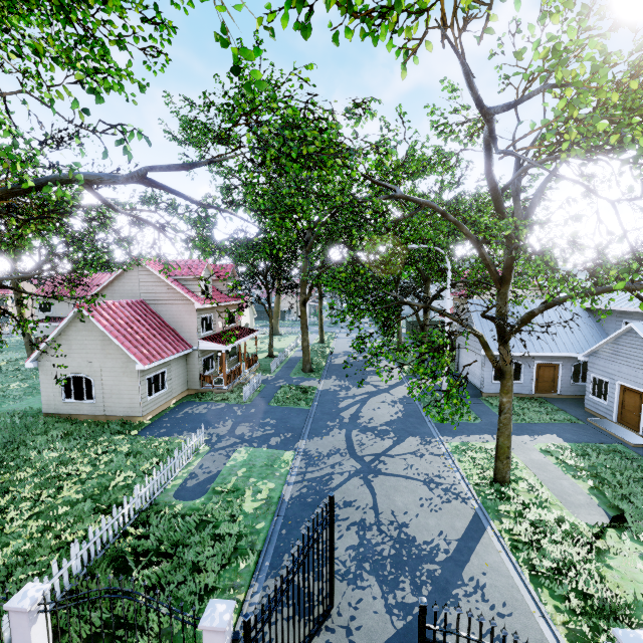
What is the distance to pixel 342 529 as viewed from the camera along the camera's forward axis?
10.2 metres

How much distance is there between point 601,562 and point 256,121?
14493 millimetres

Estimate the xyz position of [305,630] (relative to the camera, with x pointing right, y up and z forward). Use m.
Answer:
(-0.35, -6.96, 7.24)

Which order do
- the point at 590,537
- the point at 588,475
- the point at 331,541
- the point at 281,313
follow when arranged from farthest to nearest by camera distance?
the point at 281,313 → the point at 588,475 → the point at 590,537 → the point at 331,541

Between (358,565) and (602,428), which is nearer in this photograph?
(358,565)

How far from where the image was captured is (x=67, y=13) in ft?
22.4

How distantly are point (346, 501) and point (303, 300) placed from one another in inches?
725

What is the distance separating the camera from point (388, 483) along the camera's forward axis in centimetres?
1262

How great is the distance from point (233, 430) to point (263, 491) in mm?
5596

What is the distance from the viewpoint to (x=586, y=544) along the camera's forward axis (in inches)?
369

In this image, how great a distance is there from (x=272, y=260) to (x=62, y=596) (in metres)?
29.6

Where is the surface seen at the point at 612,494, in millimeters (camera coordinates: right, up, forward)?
(10602, -6317, 11719)

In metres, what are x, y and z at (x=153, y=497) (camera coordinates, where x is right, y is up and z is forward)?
(-5.98, -6.27, 11.43)

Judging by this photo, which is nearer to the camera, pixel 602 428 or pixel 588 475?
pixel 588 475

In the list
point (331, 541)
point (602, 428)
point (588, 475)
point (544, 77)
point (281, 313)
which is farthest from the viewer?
point (281, 313)

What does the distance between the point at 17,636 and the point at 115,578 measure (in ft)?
10.6

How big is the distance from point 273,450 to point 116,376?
9907 millimetres

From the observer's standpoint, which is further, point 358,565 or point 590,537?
point 590,537

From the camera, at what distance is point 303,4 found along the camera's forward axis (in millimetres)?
3389

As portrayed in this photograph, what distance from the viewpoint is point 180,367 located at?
21750 mm

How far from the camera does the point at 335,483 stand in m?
12.6

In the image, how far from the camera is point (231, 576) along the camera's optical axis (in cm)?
865

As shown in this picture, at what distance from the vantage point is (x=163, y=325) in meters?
21.6
